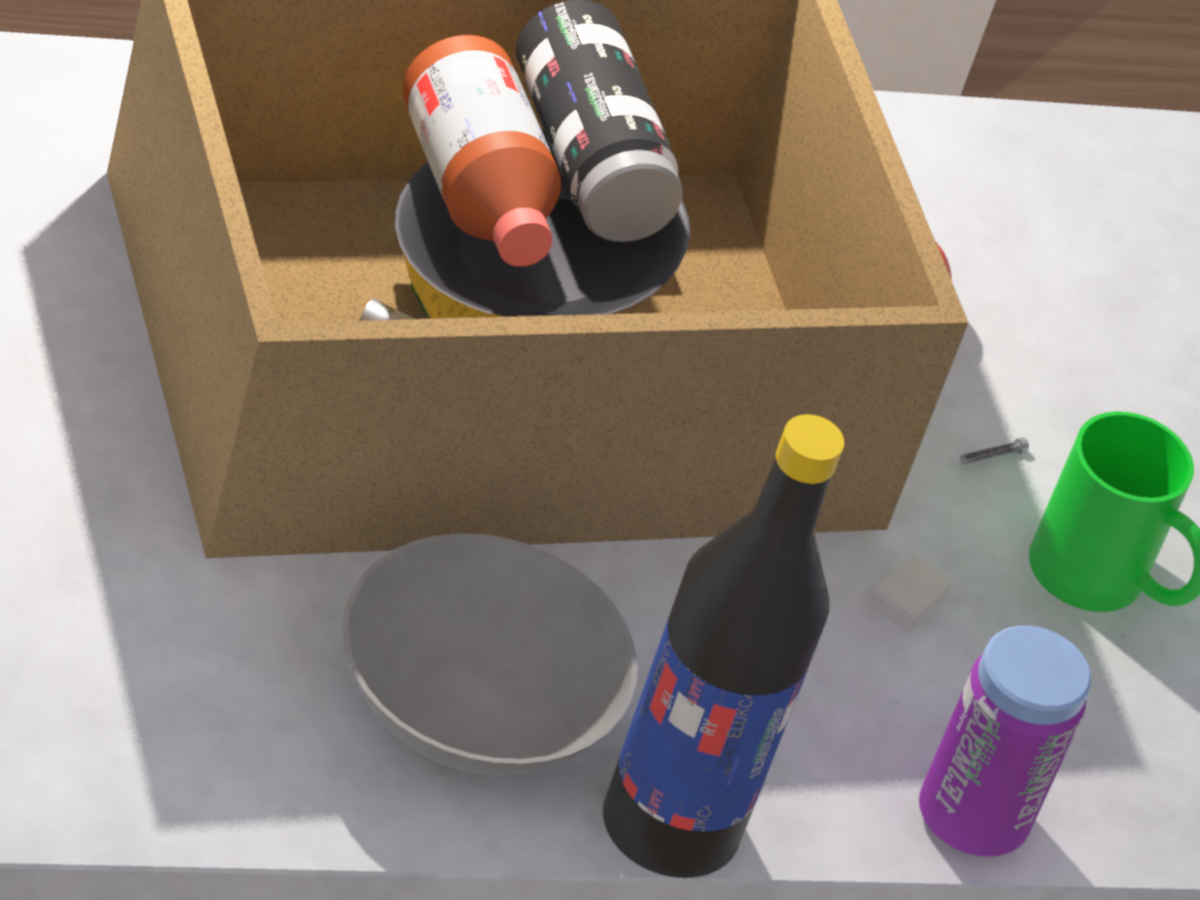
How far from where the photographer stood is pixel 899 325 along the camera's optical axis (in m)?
2.59

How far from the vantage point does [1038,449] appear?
2796 millimetres

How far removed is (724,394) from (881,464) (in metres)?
0.13

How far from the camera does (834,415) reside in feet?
8.64

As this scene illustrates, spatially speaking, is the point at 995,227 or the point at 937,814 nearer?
the point at 937,814

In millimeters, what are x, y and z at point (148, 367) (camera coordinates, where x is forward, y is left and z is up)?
(2681, 253, 46)

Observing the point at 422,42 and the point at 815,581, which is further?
the point at 422,42

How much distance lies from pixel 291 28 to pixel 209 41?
4.7 centimetres

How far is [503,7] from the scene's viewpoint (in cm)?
274.4

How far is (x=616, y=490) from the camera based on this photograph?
103.79 inches

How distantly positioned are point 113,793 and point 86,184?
452mm

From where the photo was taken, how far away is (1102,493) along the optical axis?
8.705 feet

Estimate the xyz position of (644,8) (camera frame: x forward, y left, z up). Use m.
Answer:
(2.773, -0.026, 0.256)

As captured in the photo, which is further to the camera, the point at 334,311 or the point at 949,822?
the point at 334,311

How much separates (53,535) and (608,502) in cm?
30.7

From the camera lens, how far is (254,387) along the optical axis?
2.50 m

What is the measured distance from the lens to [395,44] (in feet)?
9.00
